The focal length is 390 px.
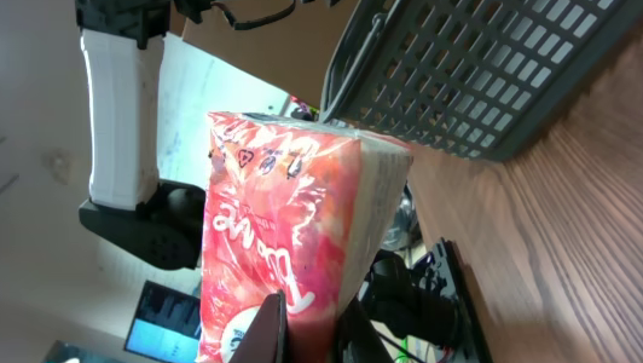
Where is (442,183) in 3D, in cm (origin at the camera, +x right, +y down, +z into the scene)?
(22.6, 0.3, 73.6)

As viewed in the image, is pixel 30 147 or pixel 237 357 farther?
pixel 30 147

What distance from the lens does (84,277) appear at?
3.18m

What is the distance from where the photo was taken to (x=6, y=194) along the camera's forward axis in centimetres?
279.7

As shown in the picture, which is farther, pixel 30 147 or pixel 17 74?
pixel 30 147

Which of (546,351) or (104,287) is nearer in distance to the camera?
(546,351)

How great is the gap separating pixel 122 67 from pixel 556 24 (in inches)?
18.88

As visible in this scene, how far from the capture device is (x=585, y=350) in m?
0.37

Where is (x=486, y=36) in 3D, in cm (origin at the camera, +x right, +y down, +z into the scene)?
(19.6, -17.2, 46.3)

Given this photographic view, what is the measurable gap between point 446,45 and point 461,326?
345 mm

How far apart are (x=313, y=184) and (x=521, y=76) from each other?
53.3 centimetres

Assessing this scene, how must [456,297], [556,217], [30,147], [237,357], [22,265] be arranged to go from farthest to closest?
[22,265]
[30,147]
[456,297]
[556,217]
[237,357]

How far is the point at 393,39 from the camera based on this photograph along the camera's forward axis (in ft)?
1.50

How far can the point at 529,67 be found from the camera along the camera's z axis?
0.52 meters

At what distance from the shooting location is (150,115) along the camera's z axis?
1.254 ft

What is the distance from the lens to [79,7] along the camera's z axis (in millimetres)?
314

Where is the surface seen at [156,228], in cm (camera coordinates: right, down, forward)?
(-17.0, 4.8, 40.2)

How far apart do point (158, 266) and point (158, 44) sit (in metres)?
0.23

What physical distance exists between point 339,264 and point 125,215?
379mm

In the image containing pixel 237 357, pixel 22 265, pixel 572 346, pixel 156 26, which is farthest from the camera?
pixel 22 265

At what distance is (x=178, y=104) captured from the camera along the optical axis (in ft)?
8.40

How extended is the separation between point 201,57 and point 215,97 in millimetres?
265

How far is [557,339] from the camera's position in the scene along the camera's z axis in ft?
1.31
